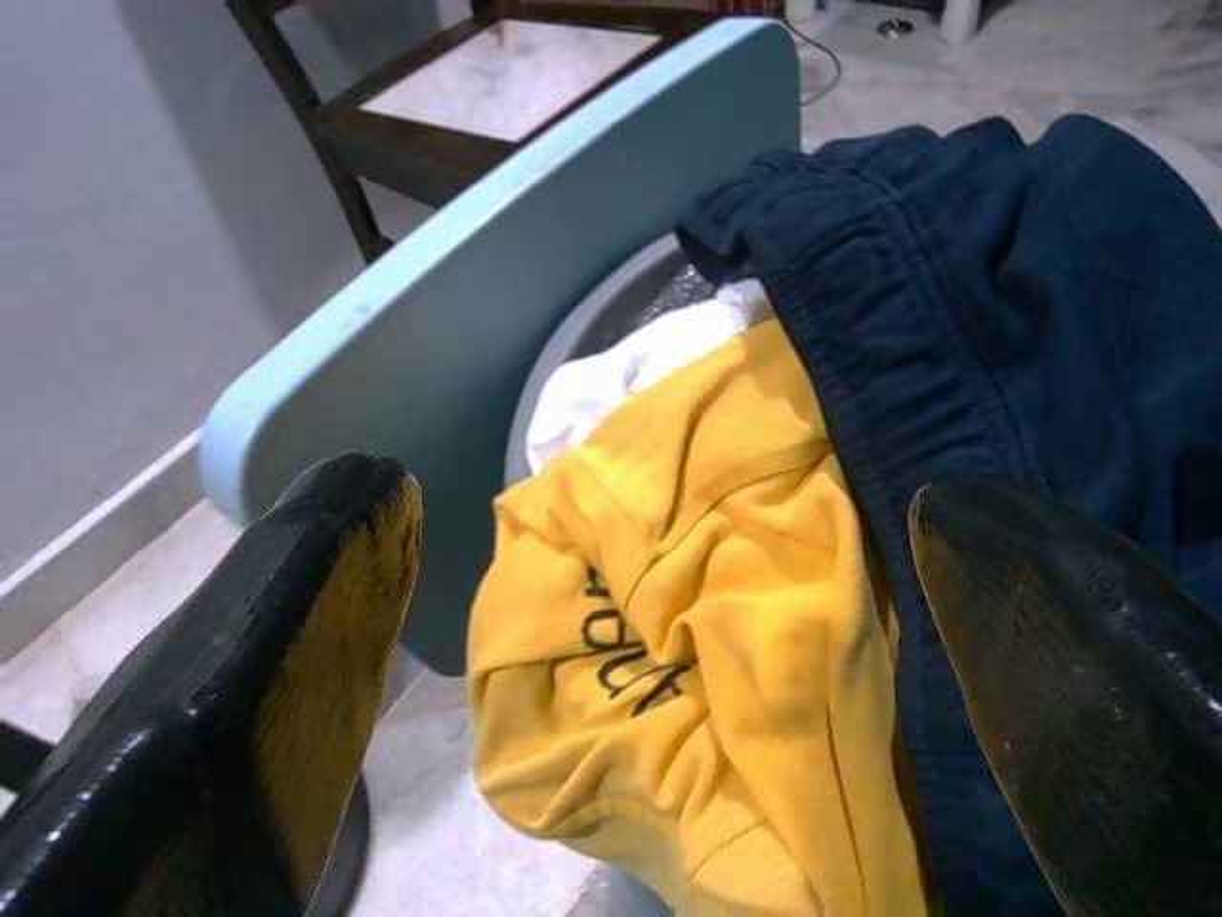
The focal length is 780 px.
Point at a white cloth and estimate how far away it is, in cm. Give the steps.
Pixel: (621, 373)
Edge pixels: (527, 433), (745, 285)
Size in pixels = sqrt((745 - 527)**2 + (433 - 285)**2) = 263 px
Physical size ~ 10.0 cm
Depth = focal length * physical size / size in pixels = 780 * 10.0 / 263 = 29.7 cm
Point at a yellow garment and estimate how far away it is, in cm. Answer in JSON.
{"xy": [669, 633], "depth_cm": 22.4}
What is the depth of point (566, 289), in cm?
35.9
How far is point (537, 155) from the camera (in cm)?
34.2
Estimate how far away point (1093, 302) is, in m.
0.20
